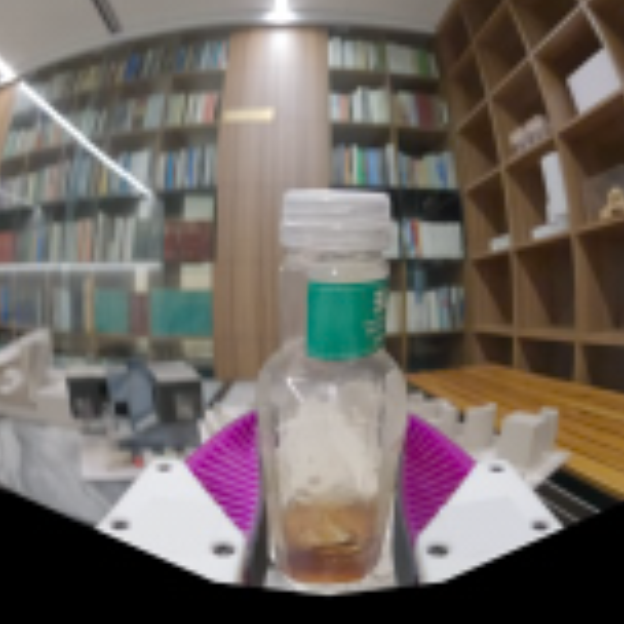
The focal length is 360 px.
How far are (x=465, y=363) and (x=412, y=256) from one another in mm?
886

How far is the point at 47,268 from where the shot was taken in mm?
2145

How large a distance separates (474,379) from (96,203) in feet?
8.64

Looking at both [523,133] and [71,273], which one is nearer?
[523,133]

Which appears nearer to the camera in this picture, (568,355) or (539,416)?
(539,416)

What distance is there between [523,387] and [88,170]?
118.82 inches

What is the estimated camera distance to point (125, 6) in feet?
5.68

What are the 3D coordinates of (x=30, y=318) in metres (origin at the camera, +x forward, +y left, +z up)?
(2.150, 2.207, -0.131)

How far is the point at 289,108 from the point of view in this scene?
221.2 centimetres

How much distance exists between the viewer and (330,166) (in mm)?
2263

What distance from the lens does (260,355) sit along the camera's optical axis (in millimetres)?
2252

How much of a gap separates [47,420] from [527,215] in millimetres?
2395

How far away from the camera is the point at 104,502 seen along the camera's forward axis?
1.513 feet

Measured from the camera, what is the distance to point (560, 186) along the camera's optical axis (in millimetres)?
1290

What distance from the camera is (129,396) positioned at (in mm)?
641

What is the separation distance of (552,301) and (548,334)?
17.04 inches

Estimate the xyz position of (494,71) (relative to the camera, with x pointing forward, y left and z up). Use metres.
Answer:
(1.718, -1.189, 1.532)

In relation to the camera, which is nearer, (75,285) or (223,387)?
(223,387)

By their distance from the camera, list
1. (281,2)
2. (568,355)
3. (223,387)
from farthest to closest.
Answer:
(281,2) > (568,355) > (223,387)

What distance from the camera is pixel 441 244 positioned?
2.32 meters

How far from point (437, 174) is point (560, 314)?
129.4cm

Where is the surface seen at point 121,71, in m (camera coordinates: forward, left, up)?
(2.098, 1.597, 1.870)

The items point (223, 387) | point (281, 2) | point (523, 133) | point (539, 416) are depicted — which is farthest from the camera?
point (281, 2)
